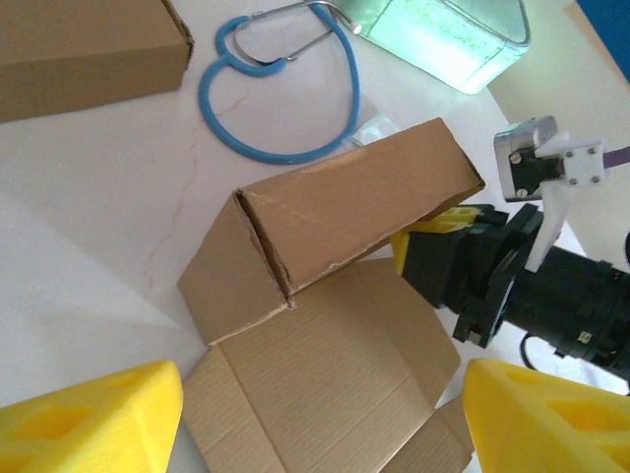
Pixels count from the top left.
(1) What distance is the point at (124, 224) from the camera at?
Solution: 278 millimeters
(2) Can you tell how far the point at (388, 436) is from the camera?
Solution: 314 millimeters
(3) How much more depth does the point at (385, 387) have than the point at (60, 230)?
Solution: 70 millimeters
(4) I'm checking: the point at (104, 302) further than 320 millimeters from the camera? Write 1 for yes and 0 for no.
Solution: 0
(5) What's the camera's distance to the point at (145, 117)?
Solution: 314 millimeters
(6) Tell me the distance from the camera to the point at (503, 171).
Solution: 213 millimeters
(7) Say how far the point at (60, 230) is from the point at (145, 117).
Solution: 113 millimeters
